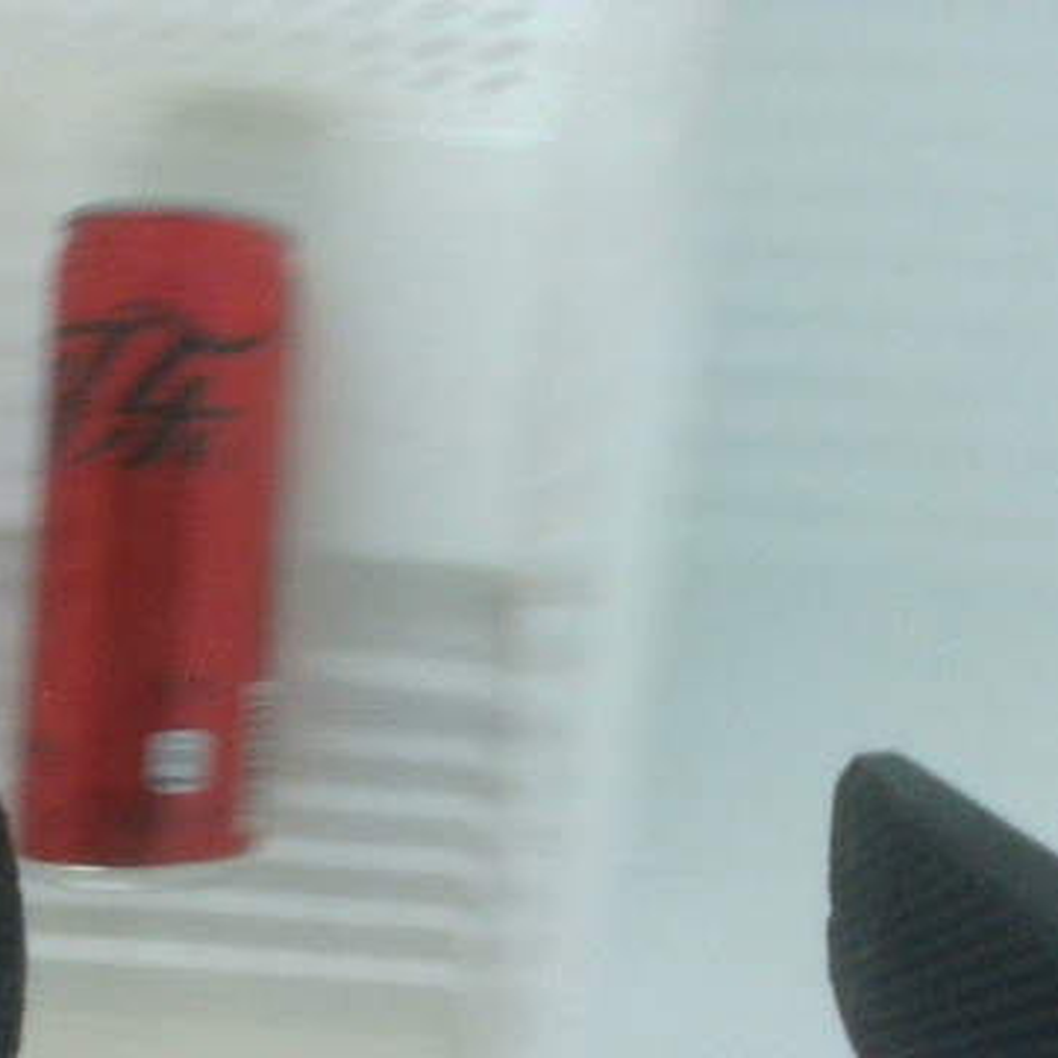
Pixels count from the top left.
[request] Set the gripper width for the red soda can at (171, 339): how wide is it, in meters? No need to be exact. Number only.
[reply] 0.05
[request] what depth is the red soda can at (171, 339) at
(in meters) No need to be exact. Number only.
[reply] 0.26
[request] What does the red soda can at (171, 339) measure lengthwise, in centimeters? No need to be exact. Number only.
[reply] 13
